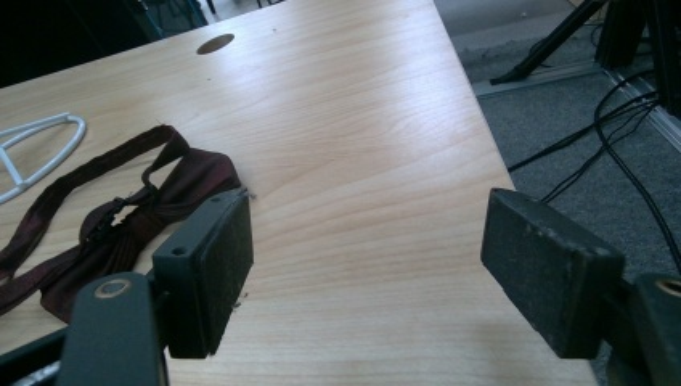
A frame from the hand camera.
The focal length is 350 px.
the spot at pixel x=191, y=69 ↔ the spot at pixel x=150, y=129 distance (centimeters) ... 12.0
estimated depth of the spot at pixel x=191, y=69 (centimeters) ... 37.3
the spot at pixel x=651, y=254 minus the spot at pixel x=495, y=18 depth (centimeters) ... -78.3
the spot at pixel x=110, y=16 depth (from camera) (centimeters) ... 125.3
